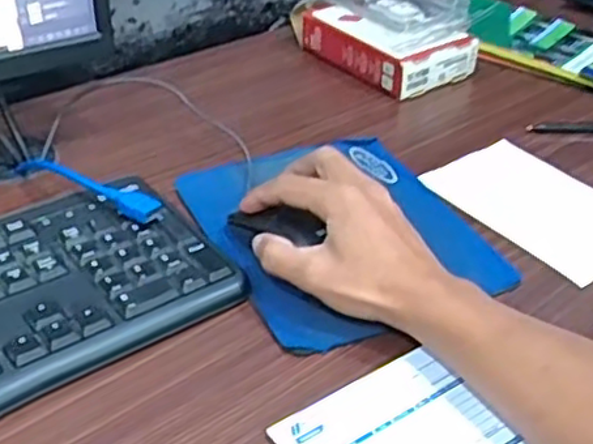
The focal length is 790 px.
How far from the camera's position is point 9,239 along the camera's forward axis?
19.92 inches

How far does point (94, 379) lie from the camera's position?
0.42 meters

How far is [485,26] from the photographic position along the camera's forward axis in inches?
34.10

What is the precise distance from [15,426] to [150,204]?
0.18 metres

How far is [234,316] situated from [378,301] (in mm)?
92

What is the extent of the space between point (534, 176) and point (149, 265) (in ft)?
1.11

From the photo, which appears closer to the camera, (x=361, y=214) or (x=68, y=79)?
(x=361, y=214)

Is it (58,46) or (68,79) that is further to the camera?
(68,79)

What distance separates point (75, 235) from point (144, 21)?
13.48 inches

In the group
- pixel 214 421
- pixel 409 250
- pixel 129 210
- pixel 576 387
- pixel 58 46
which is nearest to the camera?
pixel 576 387

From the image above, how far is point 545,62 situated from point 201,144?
371mm

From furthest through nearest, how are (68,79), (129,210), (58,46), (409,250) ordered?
(68,79) → (58,46) → (129,210) → (409,250)

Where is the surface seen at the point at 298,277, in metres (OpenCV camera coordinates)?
(0.002, 0.033, 0.458)

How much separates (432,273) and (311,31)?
0.42m

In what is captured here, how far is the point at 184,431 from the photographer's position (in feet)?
1.33

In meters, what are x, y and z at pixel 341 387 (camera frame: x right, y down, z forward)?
(0.026, 0.094, 0.440)

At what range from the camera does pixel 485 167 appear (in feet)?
2.22

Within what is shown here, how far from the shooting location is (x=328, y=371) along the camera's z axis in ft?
1.48

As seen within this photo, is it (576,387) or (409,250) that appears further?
(409,250)

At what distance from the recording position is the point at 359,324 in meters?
0.47

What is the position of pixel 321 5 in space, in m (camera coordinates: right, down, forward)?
(0.026, -0.213, 0.790)

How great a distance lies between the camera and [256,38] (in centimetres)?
85.1

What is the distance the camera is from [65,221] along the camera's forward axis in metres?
0.52
